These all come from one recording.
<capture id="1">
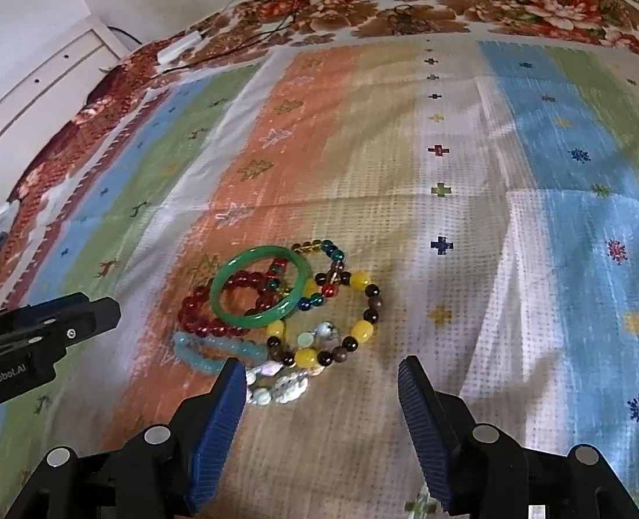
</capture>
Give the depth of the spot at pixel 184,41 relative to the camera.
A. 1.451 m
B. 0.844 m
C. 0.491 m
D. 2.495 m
B
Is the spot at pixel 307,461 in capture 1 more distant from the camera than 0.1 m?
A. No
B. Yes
B
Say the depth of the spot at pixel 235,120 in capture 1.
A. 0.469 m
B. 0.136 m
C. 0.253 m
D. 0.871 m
A
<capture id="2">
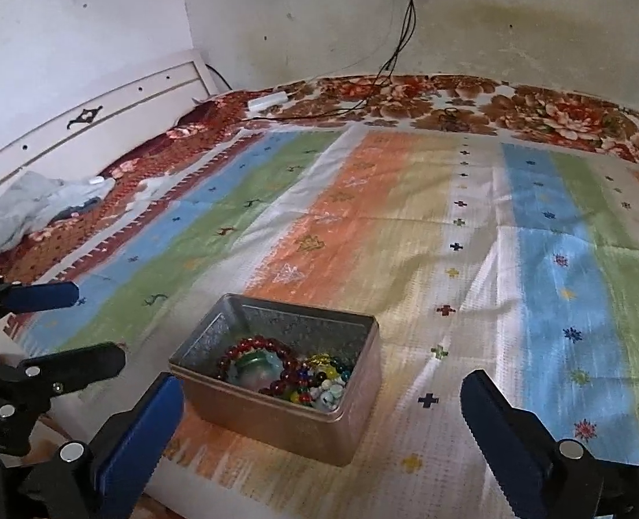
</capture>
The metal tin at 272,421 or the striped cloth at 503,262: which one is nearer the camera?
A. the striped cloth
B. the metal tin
B
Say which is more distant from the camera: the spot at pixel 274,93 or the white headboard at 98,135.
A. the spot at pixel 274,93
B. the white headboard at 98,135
A
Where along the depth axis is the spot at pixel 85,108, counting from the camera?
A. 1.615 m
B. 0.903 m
B
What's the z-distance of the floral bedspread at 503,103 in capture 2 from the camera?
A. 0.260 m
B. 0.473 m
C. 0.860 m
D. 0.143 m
C
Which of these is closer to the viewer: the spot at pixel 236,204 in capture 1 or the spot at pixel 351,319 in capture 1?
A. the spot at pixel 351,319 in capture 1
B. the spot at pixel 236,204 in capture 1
A
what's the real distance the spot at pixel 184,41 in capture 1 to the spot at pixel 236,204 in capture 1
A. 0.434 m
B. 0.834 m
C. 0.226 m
B
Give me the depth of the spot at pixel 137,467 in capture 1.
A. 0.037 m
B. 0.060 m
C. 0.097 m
B
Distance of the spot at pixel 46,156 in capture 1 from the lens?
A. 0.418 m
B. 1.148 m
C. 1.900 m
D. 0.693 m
D
